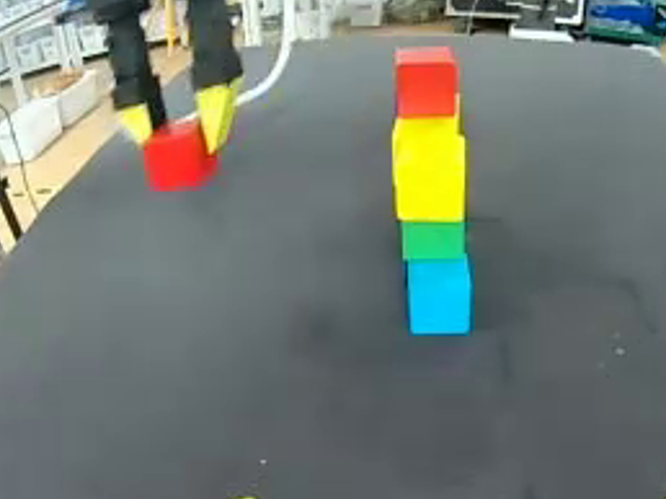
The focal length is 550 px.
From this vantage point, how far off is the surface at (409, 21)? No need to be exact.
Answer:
392 cm.
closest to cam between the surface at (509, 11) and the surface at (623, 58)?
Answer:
The surface at (623, 58).
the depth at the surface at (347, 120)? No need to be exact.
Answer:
51 cm.
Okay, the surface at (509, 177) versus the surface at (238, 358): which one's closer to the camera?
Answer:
The surface at (238, 358).
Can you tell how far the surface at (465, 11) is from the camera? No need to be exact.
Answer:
351 cm.
